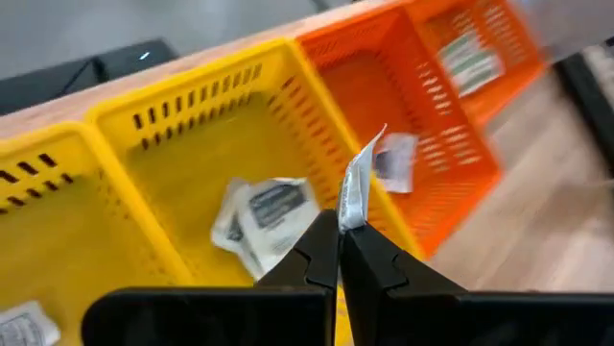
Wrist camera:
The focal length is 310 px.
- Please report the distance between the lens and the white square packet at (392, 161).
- 25.2cm.
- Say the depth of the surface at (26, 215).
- 14.8cm.
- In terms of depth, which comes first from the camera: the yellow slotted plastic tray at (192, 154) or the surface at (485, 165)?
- The yellow slotted plastic tray at (192, 154).
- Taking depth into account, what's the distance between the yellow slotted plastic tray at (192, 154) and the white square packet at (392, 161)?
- 15.3cm.
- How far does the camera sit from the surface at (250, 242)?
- 17.4cm.
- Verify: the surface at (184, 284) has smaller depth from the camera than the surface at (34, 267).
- Yes.
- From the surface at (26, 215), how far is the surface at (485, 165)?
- 28.7cm.
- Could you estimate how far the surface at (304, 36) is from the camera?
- 18.0cm.
